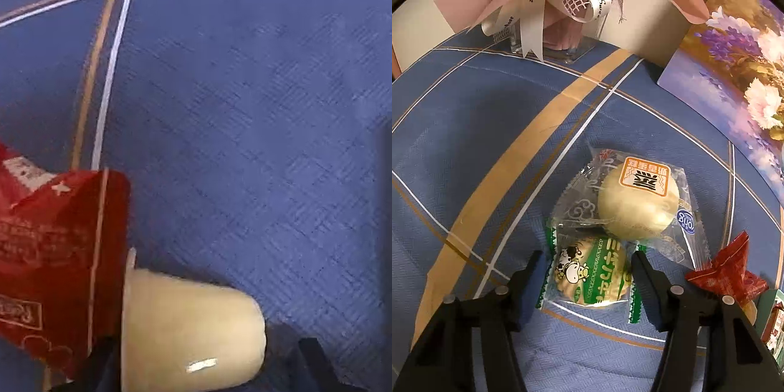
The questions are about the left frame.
Question: Could you check if the pale yellow jelly cup seen at (192, 336) is closer to the camera than 5.5 cm? Answer yes or no.
Answer: No

Question: In this picture, how far from the camera is the red snack bag seen at (31, 243)?
Answer: Close to 11.6 cm.

Question: Distance of the point at (63, 307) from the lens?
Answer: Around 11.6 cm.

Question: Measure how far the pale yellow jelly cup seen at (192, 336) and the red snack bag seen at (31, 243) are from each other.
Answer: Approximately 5.1 cm.

Question: The point at (31, 201) and the point at (322, 28): which one is nearer to the camera?
Answer: The point at (31, 201) is nearer the lens.

Question: Depth of the point at (158, 51) from the viewer?
Answer: Close to 18.8 cm.

